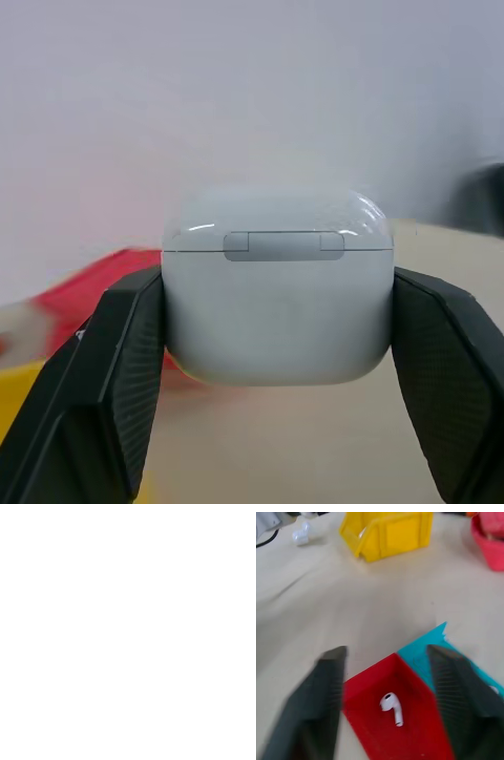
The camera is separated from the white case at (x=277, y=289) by 88 mm.
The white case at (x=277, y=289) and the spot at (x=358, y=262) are 18 mm apart.
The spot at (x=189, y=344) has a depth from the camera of 90 mm.
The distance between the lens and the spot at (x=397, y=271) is 96 mm.
